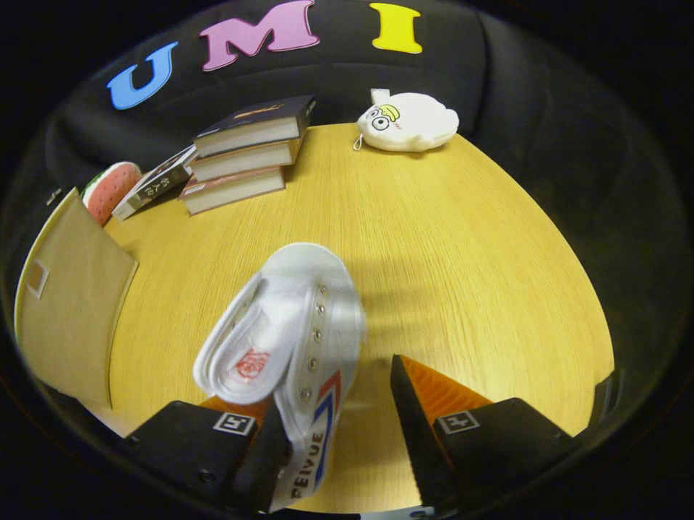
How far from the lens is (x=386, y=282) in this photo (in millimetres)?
214

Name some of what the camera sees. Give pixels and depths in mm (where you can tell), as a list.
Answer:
- storage box [71, 296]
- wooden table [459, 252]: 228 mm
- white plush toy [408, 120]: 317 mm
- white canvas shoe [292, 332]

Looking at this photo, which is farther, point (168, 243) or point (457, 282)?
point (168, 243)

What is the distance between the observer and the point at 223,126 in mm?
265

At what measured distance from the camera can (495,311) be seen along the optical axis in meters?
0.18

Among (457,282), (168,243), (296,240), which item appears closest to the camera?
(457,282)

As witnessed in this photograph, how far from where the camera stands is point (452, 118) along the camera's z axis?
326 millimetres

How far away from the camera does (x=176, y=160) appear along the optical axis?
13.22 inches

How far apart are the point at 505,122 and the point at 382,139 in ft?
2.01

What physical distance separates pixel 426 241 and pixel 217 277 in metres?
0.23

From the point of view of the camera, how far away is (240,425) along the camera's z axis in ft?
0.19

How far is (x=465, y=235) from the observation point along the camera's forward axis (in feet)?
0.80

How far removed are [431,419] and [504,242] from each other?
24.2 cm

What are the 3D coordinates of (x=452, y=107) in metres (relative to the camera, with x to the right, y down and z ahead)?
(0.360, -0.611, 0.589)

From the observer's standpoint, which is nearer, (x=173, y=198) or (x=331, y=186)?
(x=331, y=186)

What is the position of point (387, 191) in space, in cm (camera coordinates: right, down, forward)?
(5.3, -10.7, 30.3)

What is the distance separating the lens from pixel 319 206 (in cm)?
29.3

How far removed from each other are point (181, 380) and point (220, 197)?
0.29 meters
